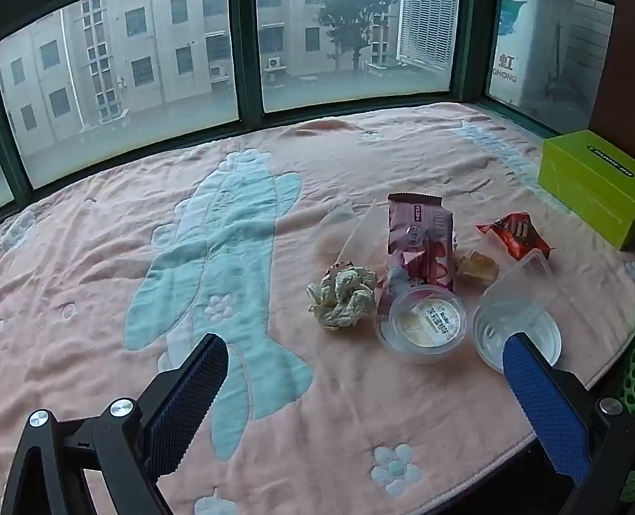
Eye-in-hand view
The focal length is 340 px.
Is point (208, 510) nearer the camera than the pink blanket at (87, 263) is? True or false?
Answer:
true
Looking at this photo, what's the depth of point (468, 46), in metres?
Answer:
0.739 m
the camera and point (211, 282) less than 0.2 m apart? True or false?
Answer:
false
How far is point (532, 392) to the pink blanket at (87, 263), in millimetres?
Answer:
527 mm
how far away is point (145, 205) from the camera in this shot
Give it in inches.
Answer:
20.4 in
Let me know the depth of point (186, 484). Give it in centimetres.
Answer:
21.5 cm
